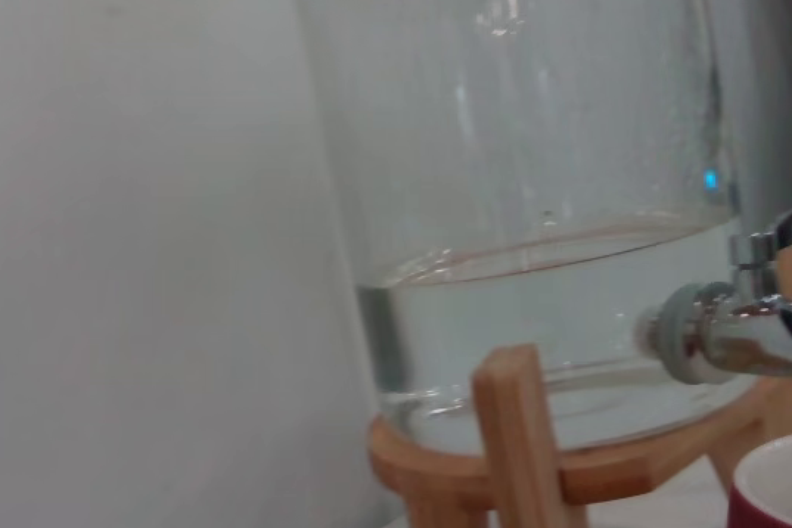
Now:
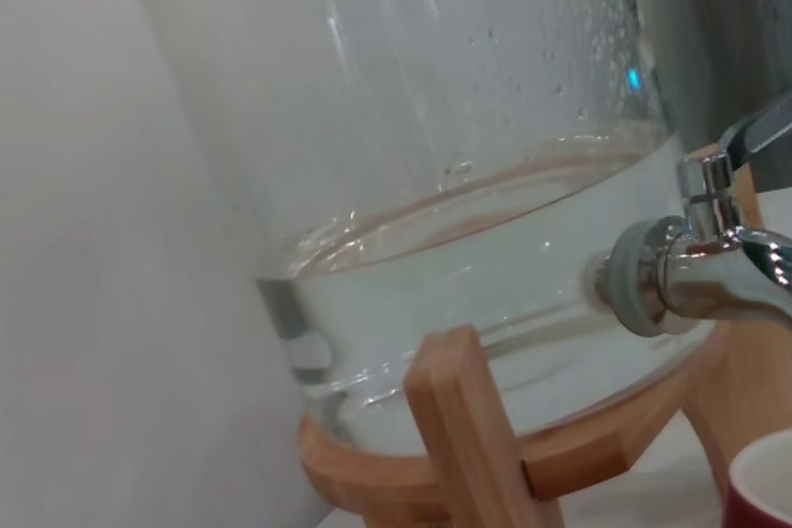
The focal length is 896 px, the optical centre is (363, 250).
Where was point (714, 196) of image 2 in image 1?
[758, 266]
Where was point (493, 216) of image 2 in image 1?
[567, 259]
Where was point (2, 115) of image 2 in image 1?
[165, 126]
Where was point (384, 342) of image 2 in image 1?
[458, 352]
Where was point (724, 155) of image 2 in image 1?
[772, 233]
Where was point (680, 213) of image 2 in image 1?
[728, 279]
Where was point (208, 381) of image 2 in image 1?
[292, 386]
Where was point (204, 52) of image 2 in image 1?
[349, 93]
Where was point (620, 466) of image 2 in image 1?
[644, 487]
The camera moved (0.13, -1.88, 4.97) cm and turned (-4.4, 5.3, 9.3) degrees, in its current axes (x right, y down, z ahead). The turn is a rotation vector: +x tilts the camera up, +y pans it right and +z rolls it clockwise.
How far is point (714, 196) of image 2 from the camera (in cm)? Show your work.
Match in image 1: (758, 266)
Lens distortion: small
With the camera's turn undone = (758, 266) rotated by (4.4, -5.3, -9.3) degrees = (656, 142)
Disparity in x = 656 − 714 = -58 px
Pixels from centre = 656 − 363 = 293 px
Depth = (focal length × move right − pixels from centre × move ahead) / disparity = (896 × 0.13 − 293 × 4.97) / (-58) = (116.48 − 1456.21) / (-58) = -1339.73 / (-58) = 23.1 cm
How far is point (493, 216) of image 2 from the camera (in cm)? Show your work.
Match in image 1: (567, 259)
Lens distortion: small
With the camera's turn undone = (567, 259) rotated by (4.4, -5.3, -9.3) degrees = (476, 165)
Disparity in y = 165 − 216 = -51 px
Pixels from centre = 165 − 250 = -85 px
Depth = (focal length × move down − pixels from centre × move ahead) / disparity = (896 × (-1.88) − (-85) × 4.97) / (-51) = (-1684.48 − (-422.45)) / (-51) = -1262.03 / (-51) = 24.7 cm
